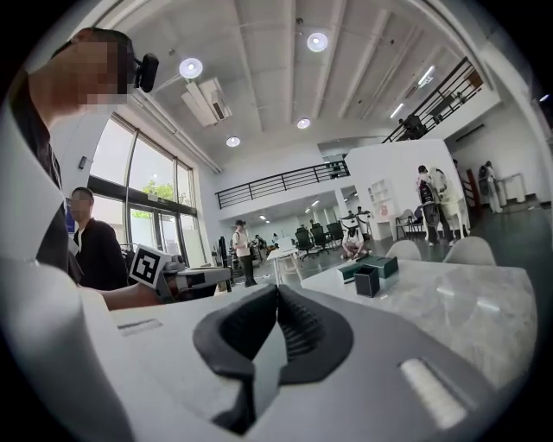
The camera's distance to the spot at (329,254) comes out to 4.30 m.
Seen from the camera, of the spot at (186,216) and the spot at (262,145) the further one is the spot at (262,145).
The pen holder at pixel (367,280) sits 0.50 m from the camera.
